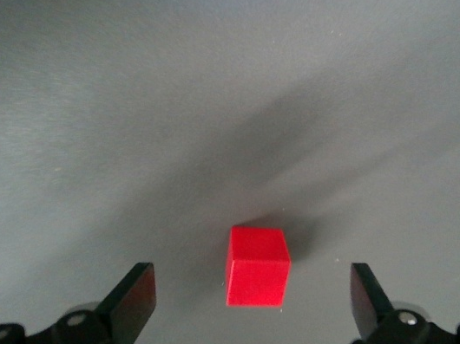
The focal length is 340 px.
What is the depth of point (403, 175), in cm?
22.8
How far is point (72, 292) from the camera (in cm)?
22.5
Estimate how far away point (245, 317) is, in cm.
25.3
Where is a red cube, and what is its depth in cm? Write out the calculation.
Position in the image: (258, 266)
Endpoints: (257, 306), (259, 228)
Size in the image = √((259 − 257)² + (306 − 228)²) = 78 px
Actual size ≈ 4.8 cm
Distance from the camera = focal length × actual size ÷ size in the image = 340 × 4.8 ÷ 78 = 20.9 cm
